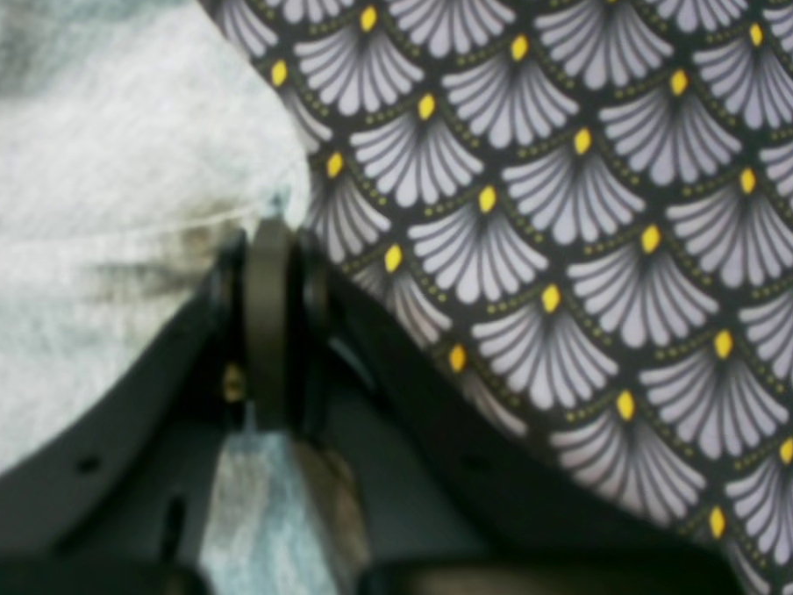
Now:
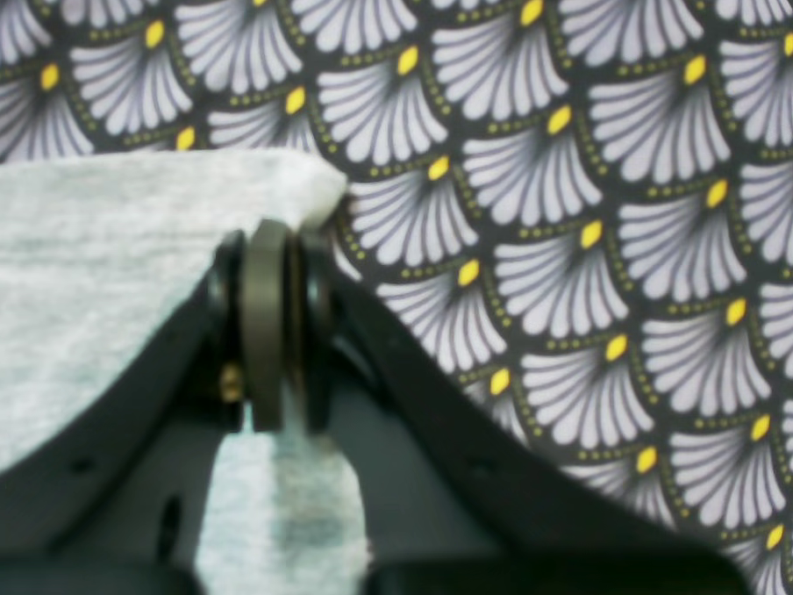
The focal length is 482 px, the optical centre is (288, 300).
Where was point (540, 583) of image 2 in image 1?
on the gripper
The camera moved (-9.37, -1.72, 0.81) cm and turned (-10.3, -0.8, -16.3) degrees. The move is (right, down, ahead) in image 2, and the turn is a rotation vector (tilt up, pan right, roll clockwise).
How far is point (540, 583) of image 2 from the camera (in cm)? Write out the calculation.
In image 1: it moves with the camera, so can't triangulate
Depth: about 3.9 cm
